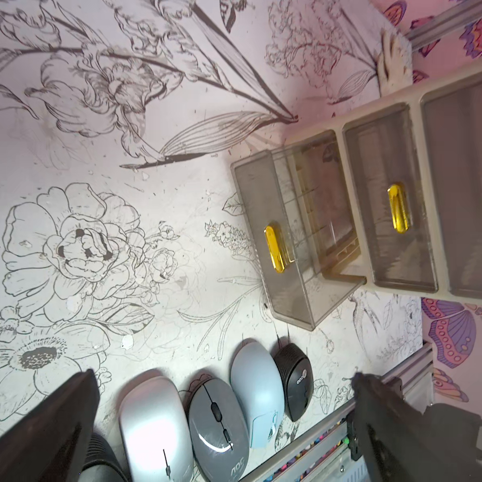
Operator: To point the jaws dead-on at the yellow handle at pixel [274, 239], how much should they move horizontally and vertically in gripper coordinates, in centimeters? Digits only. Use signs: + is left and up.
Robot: [-5.2, -4.5]
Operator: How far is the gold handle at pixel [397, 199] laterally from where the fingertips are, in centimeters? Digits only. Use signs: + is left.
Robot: -16.5
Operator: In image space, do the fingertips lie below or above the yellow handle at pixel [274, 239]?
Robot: below
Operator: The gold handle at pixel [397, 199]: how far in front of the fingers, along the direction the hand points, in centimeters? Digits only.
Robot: 18.4
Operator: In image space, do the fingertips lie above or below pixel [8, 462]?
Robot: above
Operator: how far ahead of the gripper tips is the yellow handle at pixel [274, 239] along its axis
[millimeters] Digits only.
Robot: 193
